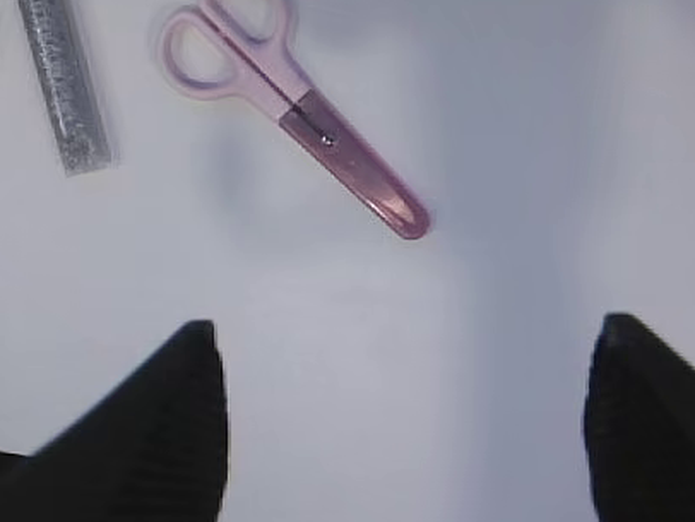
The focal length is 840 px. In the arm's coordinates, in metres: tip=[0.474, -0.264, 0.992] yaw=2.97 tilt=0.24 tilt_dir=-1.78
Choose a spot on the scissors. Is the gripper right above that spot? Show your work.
Scissors: at (266, 77)
Going straight down, the gripper lands at: (389, 132)
Error right in the image ≈ -0.045 m
Error up in the image ≈ 0.021 m
Image right, in the arm's axes = (cos(yaw), sin(yaw)) = (cos(2.97), sin(2.97)) = (-0.985, 0.171)
Image up, in the arm's axes = (-sin(yaw), cos(yaw)) = (-0.171, -0.985)
Move = error right × image right + error up × image up = -0.045 × (-0.985, 0.171) + 0.021 × (-0.171, -0.985) = (0.041, -0.028) m
Target = tip + move = (0.474, -0.264) + (0.041, -0.028) = (0.515, -0.292) m
Length of the move = √(0.041² + (-0.028)²) = 0.050 m
Lined up (within 0.02 m)? 0.050 ≥ 0.02, so no
